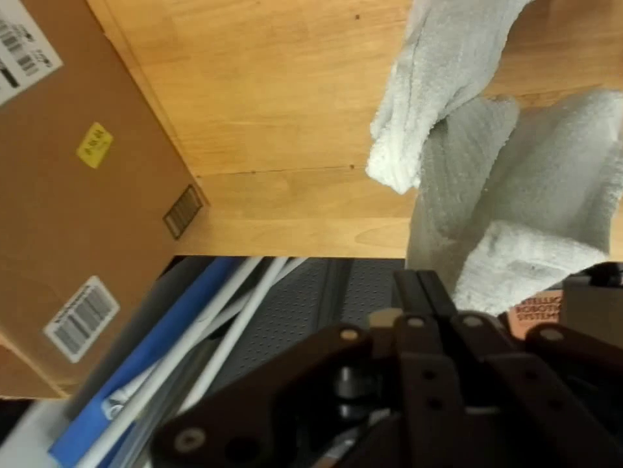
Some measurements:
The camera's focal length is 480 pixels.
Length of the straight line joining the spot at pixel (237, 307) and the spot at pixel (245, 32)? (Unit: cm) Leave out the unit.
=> 86.5
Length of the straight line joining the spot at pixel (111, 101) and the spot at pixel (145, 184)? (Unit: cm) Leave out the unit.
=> 10.0
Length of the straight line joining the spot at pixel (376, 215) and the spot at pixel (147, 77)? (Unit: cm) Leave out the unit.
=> 32.6
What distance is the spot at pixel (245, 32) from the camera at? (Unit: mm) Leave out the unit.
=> 503
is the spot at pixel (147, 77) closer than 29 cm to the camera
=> nope
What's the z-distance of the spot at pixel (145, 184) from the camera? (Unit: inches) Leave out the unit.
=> 23.1
